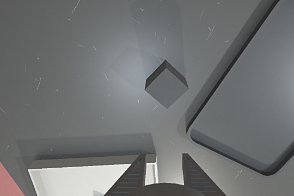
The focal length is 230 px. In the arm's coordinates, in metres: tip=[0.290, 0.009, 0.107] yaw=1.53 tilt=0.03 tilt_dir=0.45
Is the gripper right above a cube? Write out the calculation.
Cube: at (166, 84)
Spot straight below the gripper: (162, 80)
Gap right in the picture ≈ 0.006 m
Gap up in the picture ≈ -0.008 m
Picture right, in the arm's axes = (cos(yaw), sin(yaw)) = (cos(1.53), sin(1.53)) = (0.041, 0.999)
Picture up, in the arm's axes = (-sin(yaw), cos(yaw)) = (-0.999, 0.041)
Move = gap right × picture right + gap up × picture up = 0.006 × (0.041, 0.999) + (-0.008) × (-0.999, 0.041) = (0.008, 0.006) m
New position = tip + move = (0.290, 0.009) + (0.008, 0.006) = (0.298, 0.015) m
Length of the move = √(0.008² + 0.006²) = 0.010 m
Lined up (within 0.02 m)? 0.010 < 0.02, so yes
